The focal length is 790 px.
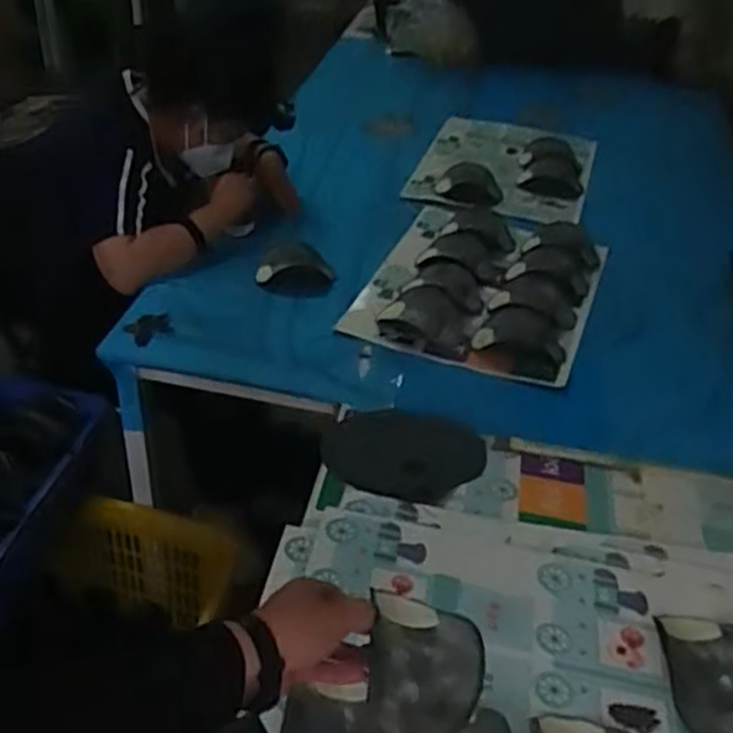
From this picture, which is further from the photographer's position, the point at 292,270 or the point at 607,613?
the point at 292,270

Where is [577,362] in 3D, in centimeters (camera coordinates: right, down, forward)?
(36.6, -0.6, 142.5)

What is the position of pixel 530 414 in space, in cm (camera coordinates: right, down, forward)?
(26.3, 7.9, 130.9)

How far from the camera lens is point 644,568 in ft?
3.287

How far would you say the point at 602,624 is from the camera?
937 millimetres

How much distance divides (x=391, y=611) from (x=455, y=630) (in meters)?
0.060

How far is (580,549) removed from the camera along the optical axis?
102.7 cm

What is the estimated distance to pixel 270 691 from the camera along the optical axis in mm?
543

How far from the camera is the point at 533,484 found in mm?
1126

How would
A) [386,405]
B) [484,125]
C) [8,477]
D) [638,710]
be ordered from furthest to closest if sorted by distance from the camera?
1. [484,125]
2. [8,477]
3. [386,405]
4. [638,710]

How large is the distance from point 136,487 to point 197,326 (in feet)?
1.235

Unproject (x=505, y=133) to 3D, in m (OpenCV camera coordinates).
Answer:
(0.392, -0.669, 2.345)

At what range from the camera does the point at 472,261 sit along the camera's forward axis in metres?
1.630

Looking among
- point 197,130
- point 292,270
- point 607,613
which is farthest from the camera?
point 197,130

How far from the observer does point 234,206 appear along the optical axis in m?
1.626

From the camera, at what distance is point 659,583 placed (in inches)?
38.88

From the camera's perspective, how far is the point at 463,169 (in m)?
2.076

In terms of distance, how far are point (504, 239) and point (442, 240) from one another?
5.95 inches

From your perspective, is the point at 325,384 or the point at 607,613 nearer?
the point at 607,613

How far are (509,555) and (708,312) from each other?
0.908m

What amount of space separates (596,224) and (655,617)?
1108mm

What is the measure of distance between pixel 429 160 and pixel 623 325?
73.2 centimetres

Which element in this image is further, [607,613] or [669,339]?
[669,339]
